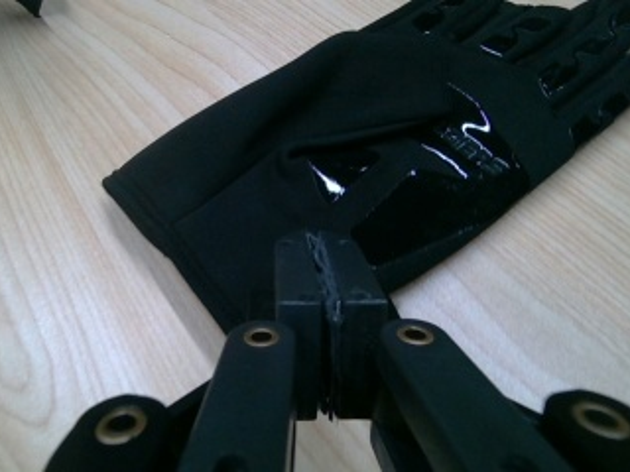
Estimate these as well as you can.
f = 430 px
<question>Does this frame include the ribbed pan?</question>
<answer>no</answer>
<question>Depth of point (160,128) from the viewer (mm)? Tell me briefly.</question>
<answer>Estimated at 172 mm.</answer>
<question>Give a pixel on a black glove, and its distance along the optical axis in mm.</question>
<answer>(373,138), 156 mm</answer>
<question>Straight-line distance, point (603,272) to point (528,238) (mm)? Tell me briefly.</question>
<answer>Estimated: 24 mm.</answer>
